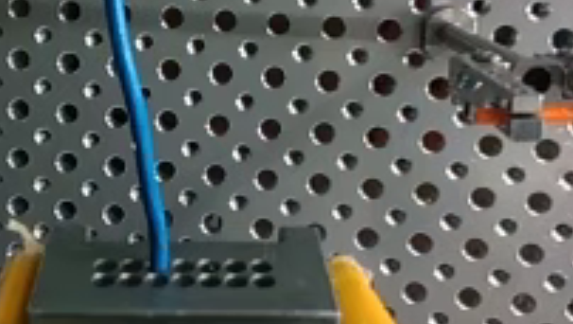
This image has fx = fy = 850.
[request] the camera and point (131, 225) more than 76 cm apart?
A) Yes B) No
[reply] B)
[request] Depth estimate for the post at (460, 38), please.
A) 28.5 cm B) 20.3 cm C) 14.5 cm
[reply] A)
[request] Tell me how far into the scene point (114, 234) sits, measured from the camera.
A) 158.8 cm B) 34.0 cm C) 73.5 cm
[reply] B)
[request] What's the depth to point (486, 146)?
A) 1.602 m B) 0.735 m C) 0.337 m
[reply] C)
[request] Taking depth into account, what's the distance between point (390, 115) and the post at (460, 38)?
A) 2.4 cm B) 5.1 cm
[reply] B)
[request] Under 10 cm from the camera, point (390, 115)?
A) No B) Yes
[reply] A)
